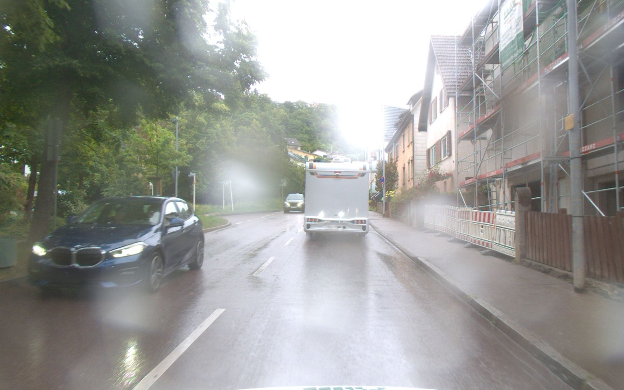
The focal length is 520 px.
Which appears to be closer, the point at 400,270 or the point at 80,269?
the point at 80,269

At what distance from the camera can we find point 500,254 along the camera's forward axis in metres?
13.0

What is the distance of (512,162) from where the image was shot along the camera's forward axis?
1622cm

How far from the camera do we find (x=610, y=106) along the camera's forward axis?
14490mm

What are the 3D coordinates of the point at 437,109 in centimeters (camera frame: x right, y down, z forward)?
(731, -474, 3169)

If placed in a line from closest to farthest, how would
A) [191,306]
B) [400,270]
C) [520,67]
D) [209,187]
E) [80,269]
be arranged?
[191,306] < [80,269] < [400,270] < [520,67] < [209,187]

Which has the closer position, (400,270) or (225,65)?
(400,270)

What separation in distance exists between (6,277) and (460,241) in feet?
42.0

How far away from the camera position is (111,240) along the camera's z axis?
25.9ft

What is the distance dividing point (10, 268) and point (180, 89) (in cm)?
673

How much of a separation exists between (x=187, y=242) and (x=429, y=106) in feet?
90.7

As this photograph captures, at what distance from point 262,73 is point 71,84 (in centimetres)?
467

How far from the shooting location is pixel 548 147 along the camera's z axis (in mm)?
15845

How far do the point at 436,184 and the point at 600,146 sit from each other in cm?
1429

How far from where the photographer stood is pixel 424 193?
26.8 metres

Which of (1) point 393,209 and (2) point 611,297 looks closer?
(2) point 611,297

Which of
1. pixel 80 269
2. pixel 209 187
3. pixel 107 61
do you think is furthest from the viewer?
pixel 209 187

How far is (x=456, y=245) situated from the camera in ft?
51.4

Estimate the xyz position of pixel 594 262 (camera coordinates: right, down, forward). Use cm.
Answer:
(426, 103, 806)

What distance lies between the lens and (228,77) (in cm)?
1376

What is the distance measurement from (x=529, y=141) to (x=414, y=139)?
23.3 metres

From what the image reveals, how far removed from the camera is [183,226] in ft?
31.2

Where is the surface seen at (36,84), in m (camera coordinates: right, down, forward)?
(-7.05, -2.57, 13.20)
